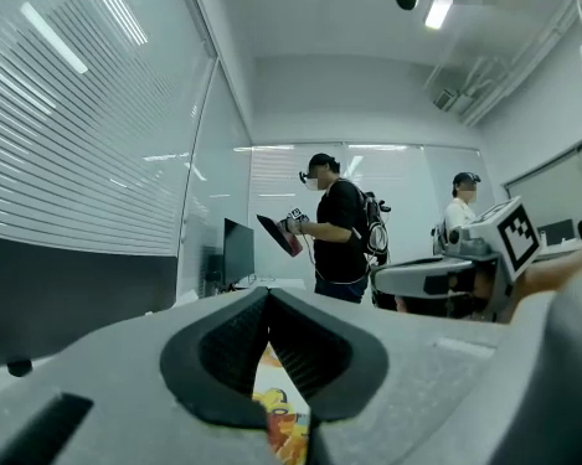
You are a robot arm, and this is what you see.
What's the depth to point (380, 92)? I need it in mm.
2175 mm
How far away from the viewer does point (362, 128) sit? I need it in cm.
218.2 cm
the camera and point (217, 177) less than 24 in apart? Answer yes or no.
no
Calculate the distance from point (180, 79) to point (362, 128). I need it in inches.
89.2 in
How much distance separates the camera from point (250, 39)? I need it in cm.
166.0 cm
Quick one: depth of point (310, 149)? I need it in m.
2.217 m
